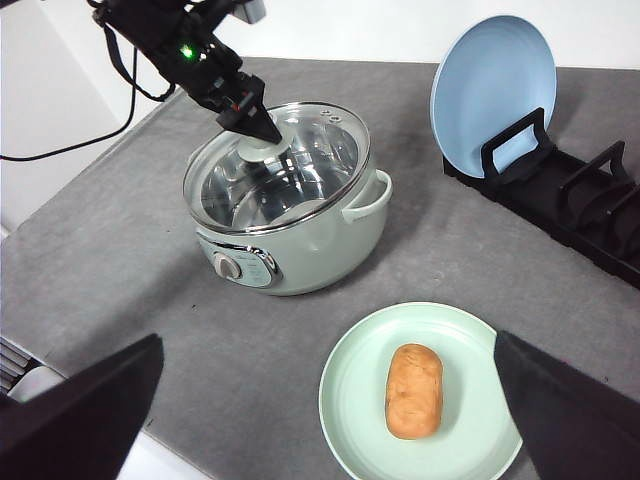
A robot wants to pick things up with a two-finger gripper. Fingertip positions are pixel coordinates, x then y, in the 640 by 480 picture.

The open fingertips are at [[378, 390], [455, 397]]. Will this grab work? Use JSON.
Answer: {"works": true}

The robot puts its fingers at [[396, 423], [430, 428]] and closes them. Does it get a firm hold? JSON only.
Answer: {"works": false, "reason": "too_narrow"}

